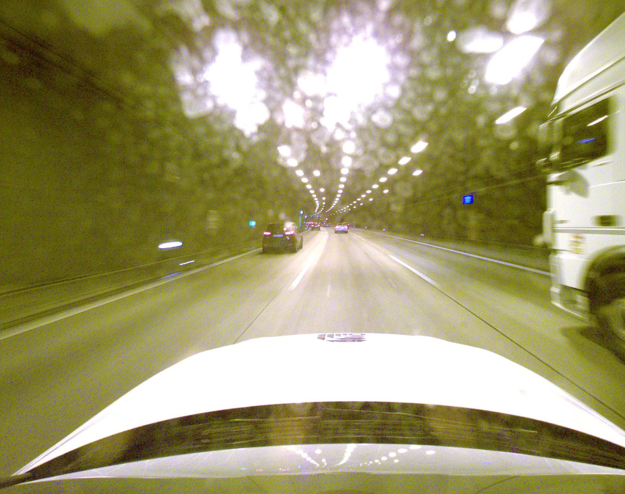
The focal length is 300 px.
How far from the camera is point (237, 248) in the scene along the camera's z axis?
17702 mm

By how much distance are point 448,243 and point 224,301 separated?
648 inches

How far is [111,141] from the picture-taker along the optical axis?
8.56m

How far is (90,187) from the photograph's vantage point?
26.4 ft

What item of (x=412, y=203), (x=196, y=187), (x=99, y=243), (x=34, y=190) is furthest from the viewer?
(x=412, y=203)

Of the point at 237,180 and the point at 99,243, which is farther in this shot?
the point at 237,180

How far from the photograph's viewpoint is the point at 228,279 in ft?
28.5

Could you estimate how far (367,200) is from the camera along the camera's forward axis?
4639 cm

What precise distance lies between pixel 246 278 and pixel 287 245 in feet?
18.2

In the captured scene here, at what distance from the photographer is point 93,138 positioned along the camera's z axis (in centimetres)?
795

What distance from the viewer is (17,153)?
624 centimetres

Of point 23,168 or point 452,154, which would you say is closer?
point 23,168

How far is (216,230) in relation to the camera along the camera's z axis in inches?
625

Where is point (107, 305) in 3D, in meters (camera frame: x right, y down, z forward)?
(-3.99, 1.10, 6.35)

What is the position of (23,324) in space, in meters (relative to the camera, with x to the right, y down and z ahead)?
(-4.60, 1.19, 5.34)

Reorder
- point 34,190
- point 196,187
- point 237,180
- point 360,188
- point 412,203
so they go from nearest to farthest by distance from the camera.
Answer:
point 34,190, point 196,187, point 237,180, point 360,188, point 412,203

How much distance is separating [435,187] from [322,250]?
1702cm

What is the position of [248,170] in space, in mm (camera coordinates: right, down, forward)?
(-4148, -5031, 19743)

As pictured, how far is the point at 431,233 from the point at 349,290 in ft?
84.2

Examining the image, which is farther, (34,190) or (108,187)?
(108,187)

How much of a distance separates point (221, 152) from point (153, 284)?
8.73 meters

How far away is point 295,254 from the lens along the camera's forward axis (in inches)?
566

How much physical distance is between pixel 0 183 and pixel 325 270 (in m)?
7.54
